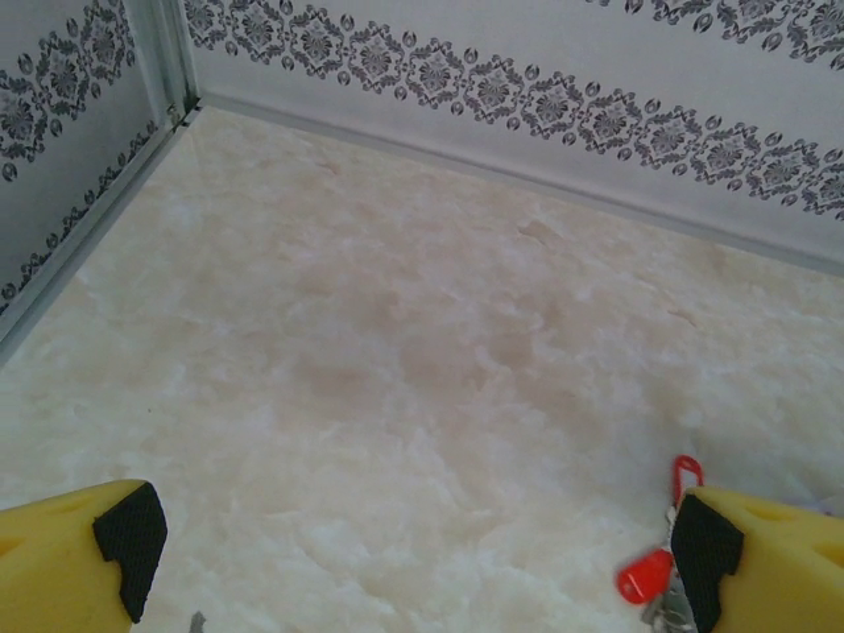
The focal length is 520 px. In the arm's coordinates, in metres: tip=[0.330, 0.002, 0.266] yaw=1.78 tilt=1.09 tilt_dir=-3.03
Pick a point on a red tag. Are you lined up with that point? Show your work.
Red tag: pixel (646, 579)
Going straight down, the gripper lands: below the picture
Gap right in the picture: about 0.199 m
Gap up in the picture: about 0.034 m
Picture right, in the arm's axes = (cos(yaw), sin(yaw)) = (cos(1.78), sin(1.78)) = (-0.208, 0.978)
Picture up, in the arm's axes = (-sin(yaw), cos(yaw)) = (-0.978, -0.208)
Move = gap right * picture right + gap up * picture up = 0.199 * (-0.208, 0.978) + 0.034 * (-0.978, -0.208) = (-0.075, 0.188) m
New position = tip + move = (0.330, 0.002) + (-0.075, 0.188) = (0.255, 0.190) m
Distance to move = sqrt((-0.075)^2 + 0.188^2) = 0.202 m
Lined up (within 0.02 m)? 0.202 >= 0.02, so no
